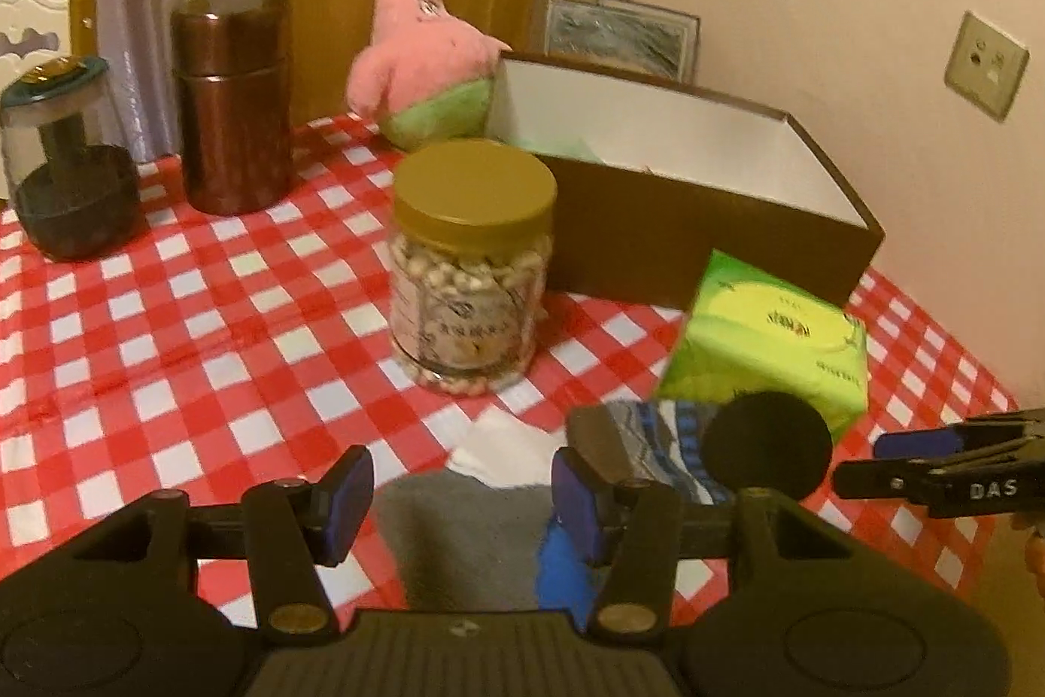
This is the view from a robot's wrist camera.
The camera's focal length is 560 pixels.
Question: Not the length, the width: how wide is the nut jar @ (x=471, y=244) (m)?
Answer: 0.089m

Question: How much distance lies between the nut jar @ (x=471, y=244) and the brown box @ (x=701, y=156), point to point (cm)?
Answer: 43.6cm

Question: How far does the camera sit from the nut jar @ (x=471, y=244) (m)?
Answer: 0.286m

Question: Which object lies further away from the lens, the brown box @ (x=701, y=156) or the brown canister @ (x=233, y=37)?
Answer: The brown box

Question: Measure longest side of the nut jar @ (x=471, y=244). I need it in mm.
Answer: 160mm

